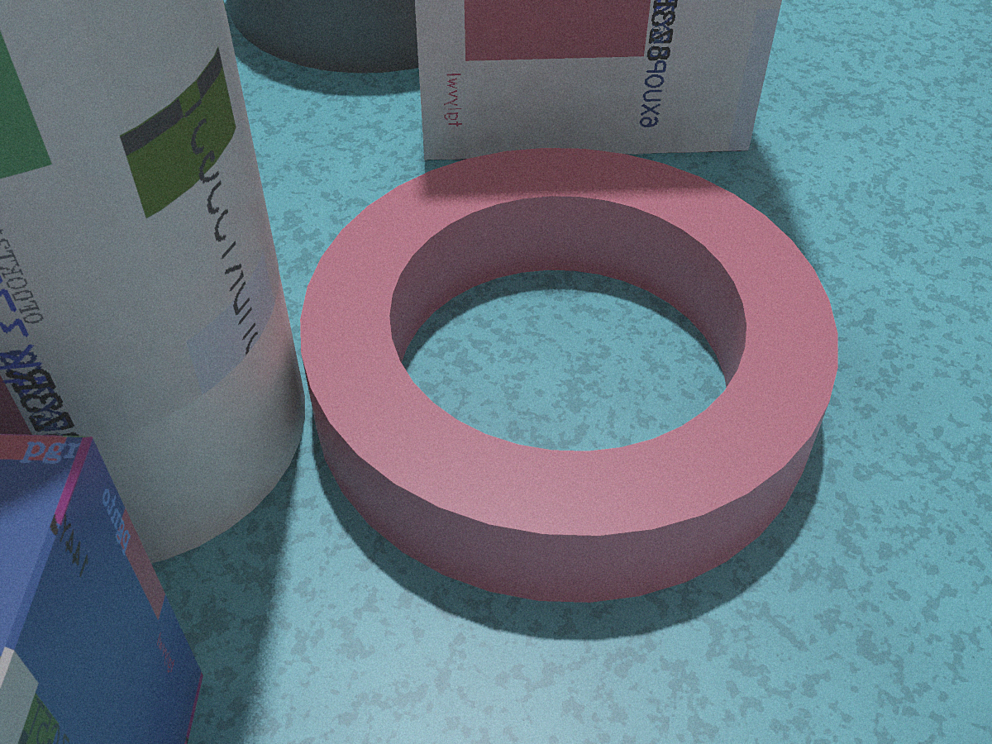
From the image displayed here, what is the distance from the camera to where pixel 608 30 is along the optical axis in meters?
0.269

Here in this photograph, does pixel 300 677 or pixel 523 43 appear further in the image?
pixel 523 43

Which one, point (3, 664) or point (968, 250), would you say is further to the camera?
point (968, 250)

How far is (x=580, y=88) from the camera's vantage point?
0.282 m

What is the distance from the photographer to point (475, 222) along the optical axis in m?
0.249

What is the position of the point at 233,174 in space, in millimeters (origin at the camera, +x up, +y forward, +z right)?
(33, 174, -43)

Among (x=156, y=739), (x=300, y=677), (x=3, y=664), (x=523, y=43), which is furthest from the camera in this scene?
(x=523, y=43)

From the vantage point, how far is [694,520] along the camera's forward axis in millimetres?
191

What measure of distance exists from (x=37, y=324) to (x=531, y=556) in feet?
0.306

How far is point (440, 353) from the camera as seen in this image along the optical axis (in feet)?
0.817

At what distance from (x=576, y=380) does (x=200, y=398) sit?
0.090 meters

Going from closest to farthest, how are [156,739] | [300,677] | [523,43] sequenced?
1. [156,739]
2. [300,677]
3. [523,43]

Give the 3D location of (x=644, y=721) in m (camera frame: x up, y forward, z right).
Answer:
(-0.063, 0.190, 0.027)

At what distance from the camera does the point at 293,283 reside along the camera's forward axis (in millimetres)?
265

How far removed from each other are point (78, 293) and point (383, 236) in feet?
0.303

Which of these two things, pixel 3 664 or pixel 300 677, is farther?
pixel 300 677

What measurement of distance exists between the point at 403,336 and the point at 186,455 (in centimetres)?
6.6

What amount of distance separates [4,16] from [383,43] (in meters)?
0.203

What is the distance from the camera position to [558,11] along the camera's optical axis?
0.264 m

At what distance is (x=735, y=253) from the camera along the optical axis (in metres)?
0.237

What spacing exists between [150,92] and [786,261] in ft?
0.474

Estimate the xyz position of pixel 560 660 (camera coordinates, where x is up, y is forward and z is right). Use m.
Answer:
(-0.054, 0.197, 0.012)

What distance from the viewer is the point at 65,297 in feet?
0.516
